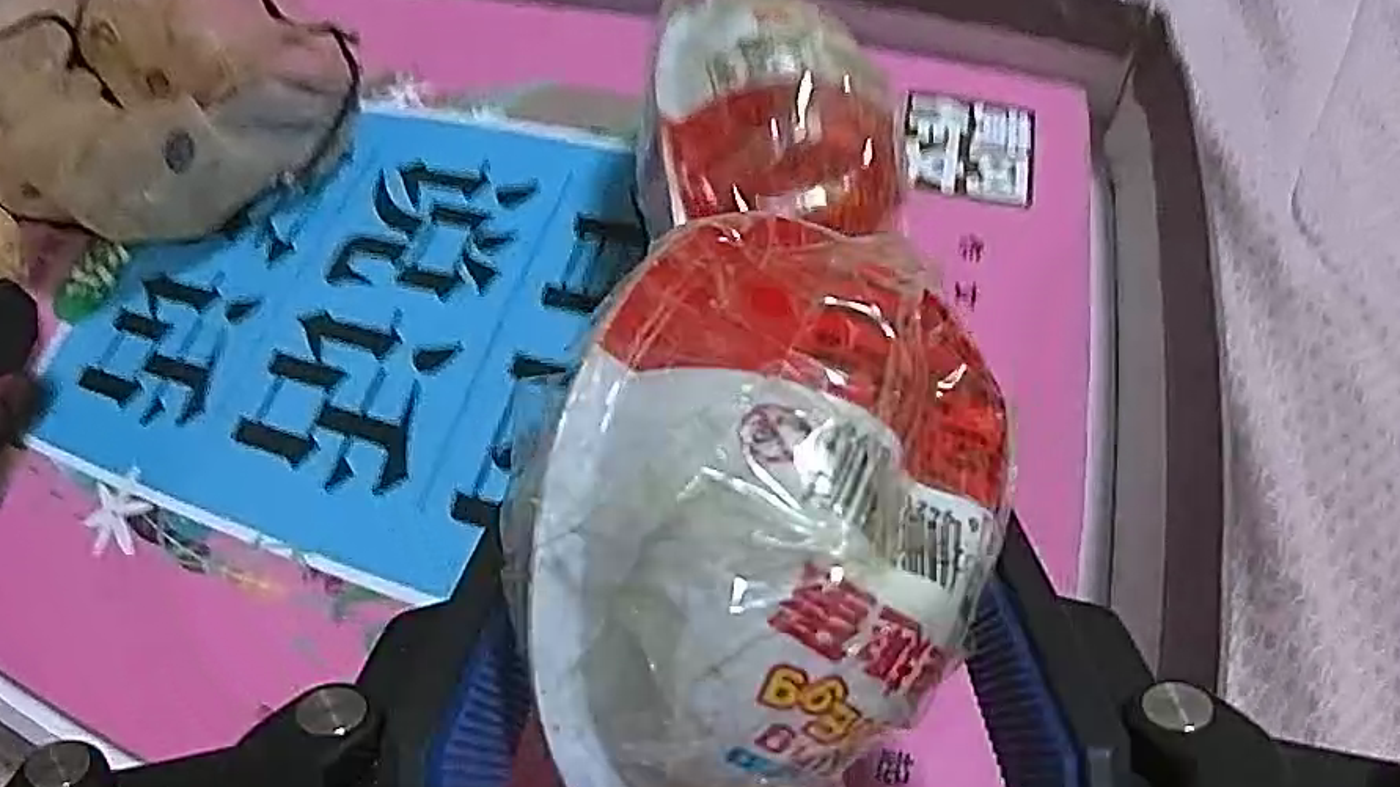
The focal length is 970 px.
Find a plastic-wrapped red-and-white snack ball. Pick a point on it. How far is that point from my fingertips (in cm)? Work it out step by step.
Where the fingertips would meet: at (765, 540), depth ≈ 12.9 cm
Plastic-wrapped red-and-white snack ball: at (753, 525), depth ≈ 8.7 cm
Forward = object depth − fingertip depth = 8.7 − 12.9 = -4.2 cm
Right of the fingertips ≈ -0.2 cm
Down from the fingertips ≈ -1.3 cm
Distance = √(forward² + right² + down²) = √((-4.2)² + (-0.2)² + (-1.3)²) = 4.4 cm
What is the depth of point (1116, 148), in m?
0.217
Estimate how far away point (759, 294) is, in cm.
10.6
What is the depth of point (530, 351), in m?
0.186
